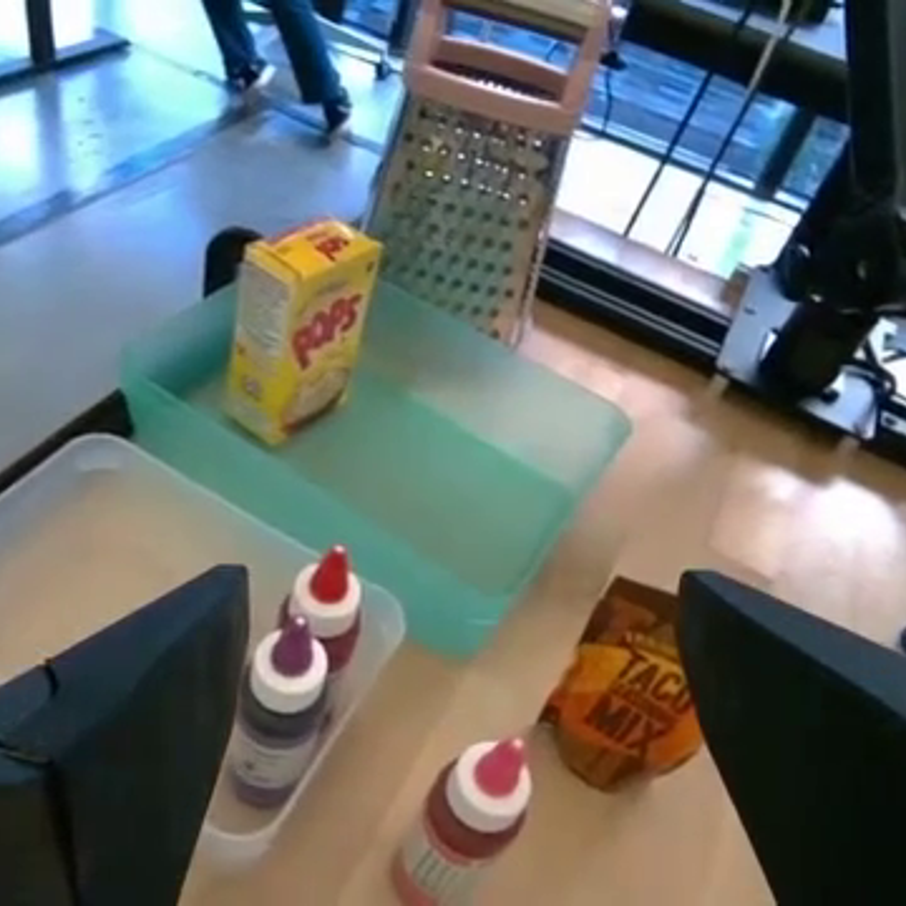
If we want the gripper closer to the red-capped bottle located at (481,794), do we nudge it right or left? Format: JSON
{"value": "right"}

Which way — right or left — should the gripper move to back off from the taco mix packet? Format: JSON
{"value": "left"}

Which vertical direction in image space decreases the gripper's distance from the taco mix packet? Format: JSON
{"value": "down"}

